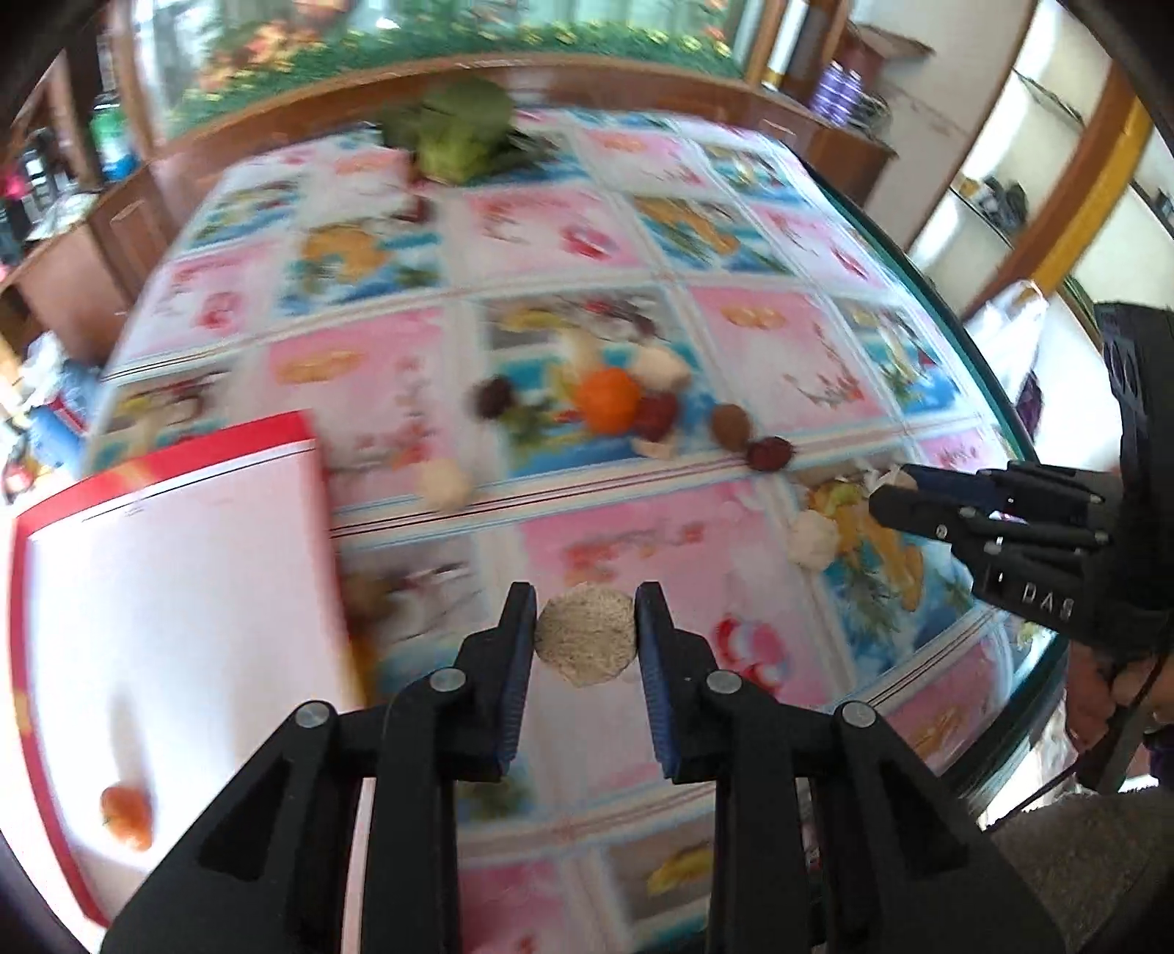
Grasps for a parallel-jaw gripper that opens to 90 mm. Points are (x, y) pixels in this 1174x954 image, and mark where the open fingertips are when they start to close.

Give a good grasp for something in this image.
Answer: [[699, 465], [770, 418]]

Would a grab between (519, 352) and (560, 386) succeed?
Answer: No

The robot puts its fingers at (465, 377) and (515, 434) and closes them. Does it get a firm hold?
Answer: Yes

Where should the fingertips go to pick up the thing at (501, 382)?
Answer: [[472, 379], [518, 424]]

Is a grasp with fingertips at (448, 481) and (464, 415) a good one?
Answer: No

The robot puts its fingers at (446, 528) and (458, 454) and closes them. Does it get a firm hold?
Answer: Yes

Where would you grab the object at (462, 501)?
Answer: [[403, 504], [490, 476]]

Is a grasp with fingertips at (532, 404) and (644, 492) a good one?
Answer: No

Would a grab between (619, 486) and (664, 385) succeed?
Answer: No

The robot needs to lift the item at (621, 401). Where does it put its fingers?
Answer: [[611, 360], [627, 495]]

